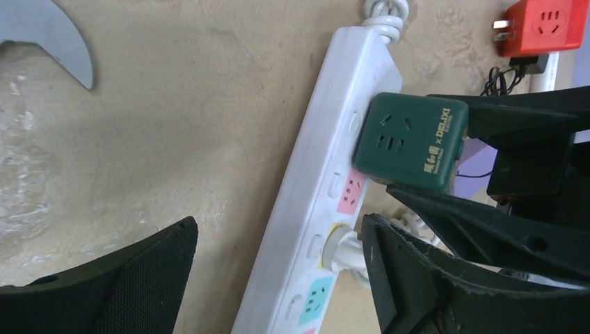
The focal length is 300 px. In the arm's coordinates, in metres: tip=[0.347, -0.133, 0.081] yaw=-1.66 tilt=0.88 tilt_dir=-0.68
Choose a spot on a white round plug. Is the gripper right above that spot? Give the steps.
White round plug: pixel (341, 252)
Spot straight below the gripper: (231, 192)
Gap right in the picture ≈ 0.056 m
Gap up in the picture ≈ -0.038 m
Picture right, in the arm's axes = (cos(yaw), sin(yaw)) = (cos(-1.66), sin(-1.66)) = (-0.089, -0.996)
Picture up, in the arm's axes = (-sin(yaw), cos(yaw)) = (0.996, -0.089)
Move = gap right × picture right + gap up × picture up = 0.056 × (-0.089, -0.996) + (-0.038) × (0.996, -0.089) = (-0.043, -0.052) m
Goal = tip + move = (0.347, -0.133) + (-0.043, -0.052) = (0.304, -0.185) m
Length of the move = √((-0.043)² + (-0.052)²) = 0.067 m
Lined up (within 0.02 m)? 0.067 ≥ 0.02, so no
